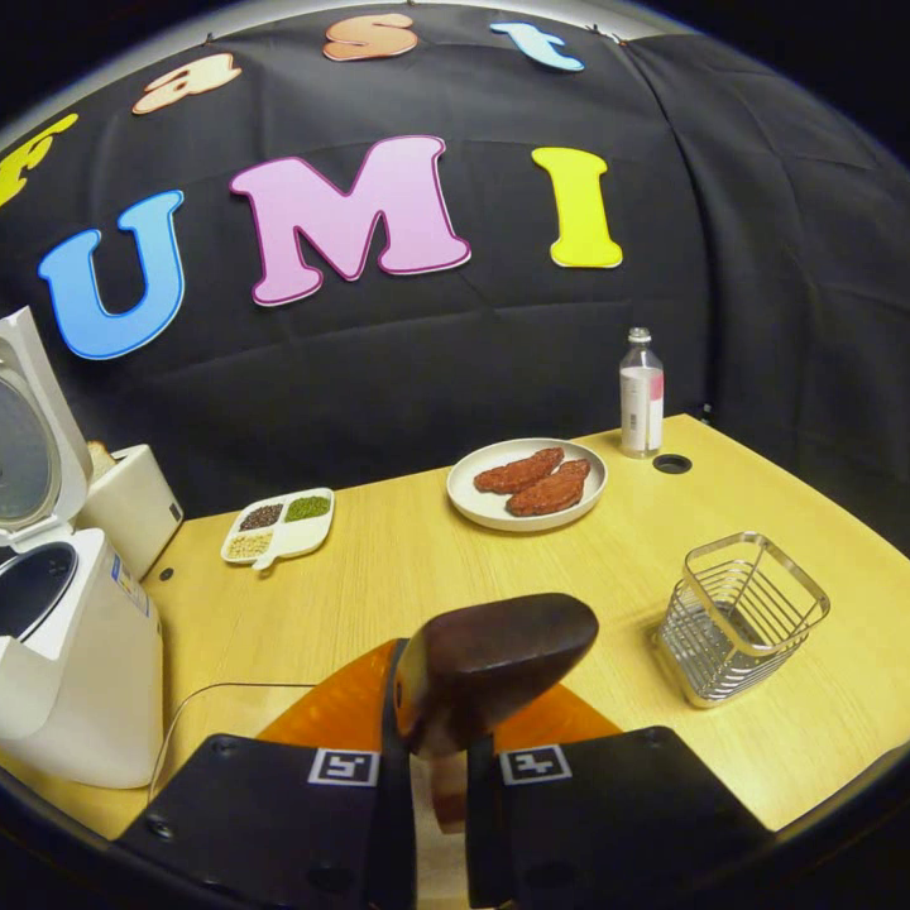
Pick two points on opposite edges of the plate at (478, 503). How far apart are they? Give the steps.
Actual size ≈ 21.4 cm
Opposite edges: (446, 484), (604, 484)
Size in the image = 604 − 446 = 158 px
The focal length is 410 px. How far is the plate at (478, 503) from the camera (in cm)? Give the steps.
Distance = focal length × actual size / size in the image = 410 × 21.4 / 158 = 55.5 cm
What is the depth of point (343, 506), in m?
0.592
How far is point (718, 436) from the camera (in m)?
0.540
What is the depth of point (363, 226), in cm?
54.3
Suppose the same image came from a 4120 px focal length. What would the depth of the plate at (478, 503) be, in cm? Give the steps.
Distance = focal length × actual size / size in the image = 4120 × 21.4 / 158 = 558.0 cm
